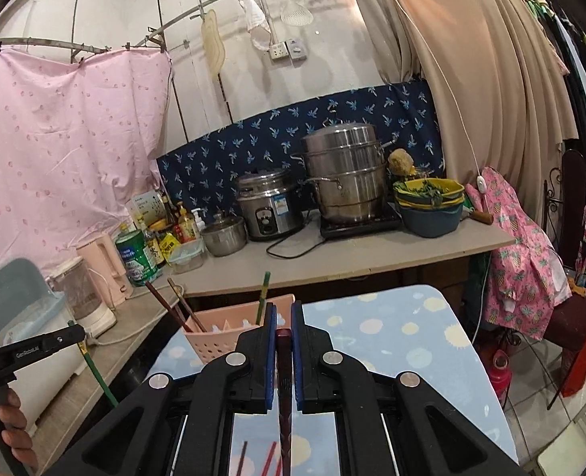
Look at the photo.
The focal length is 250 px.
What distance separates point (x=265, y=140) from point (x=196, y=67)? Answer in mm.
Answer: 644 mm
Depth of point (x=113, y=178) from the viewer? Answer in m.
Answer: 0.91 m
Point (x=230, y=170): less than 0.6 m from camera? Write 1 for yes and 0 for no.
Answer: 0
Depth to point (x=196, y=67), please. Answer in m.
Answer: 1.07 m
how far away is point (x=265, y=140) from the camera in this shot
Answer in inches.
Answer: 43 in
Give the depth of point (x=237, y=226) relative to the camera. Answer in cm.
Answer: 95 cm
